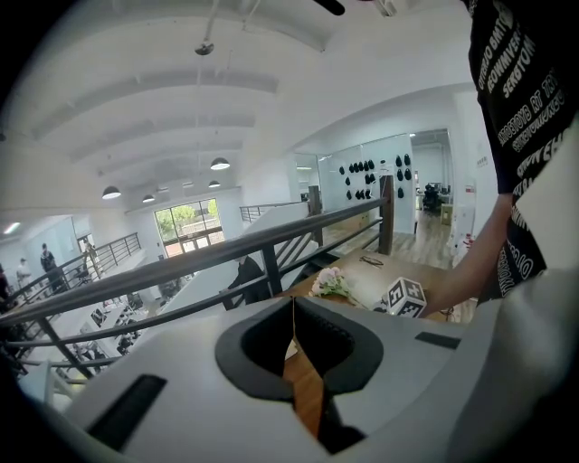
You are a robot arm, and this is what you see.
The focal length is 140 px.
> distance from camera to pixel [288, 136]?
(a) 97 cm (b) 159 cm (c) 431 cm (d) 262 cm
d
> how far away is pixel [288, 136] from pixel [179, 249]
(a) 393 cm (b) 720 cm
b
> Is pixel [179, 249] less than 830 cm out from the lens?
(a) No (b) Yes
b
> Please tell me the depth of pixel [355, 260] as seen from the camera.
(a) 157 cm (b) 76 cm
b
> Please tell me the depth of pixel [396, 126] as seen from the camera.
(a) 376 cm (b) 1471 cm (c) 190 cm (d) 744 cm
c
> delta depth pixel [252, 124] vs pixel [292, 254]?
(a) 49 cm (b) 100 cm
b
